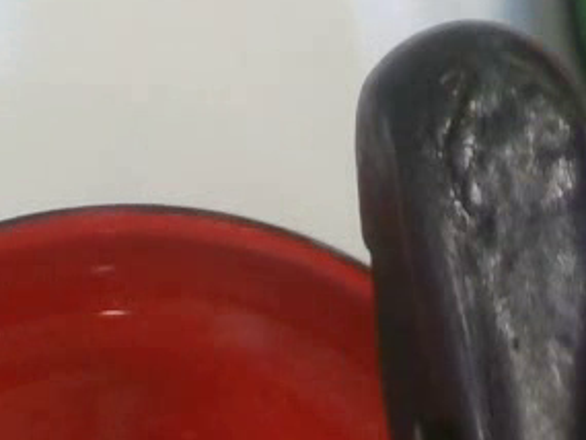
Which one is farther, camera-wise: the eggplant at [496, 284] or the spot at pixel [136, 159]?
spot at pixel [136, 159]
Give me the range from the camera to the spot at pixel [97, 200]. I need it in cm. Digits only.
37.9
Any idea how far the eggplant at [496, 284] is from the spot at pixel [97, 200], in cm? Digits only.
22.4
Find the distance between the spot at pixel [401, 381] and the camera. I need it in cm. Digits only.
18.0
What is the depth value of the spot at pixel [344, 327], in cm? Digits only.
34.2
Please compare the spot at pixel [116, 258] and the spot at pixel [307, 46] and say which is nearer to the camera.
spot at pixel [116, 258]
Is the spot at pixel [504, 151] nearer than 26 cm to the camera or not? Write 1 for yes and 0 for no.
1
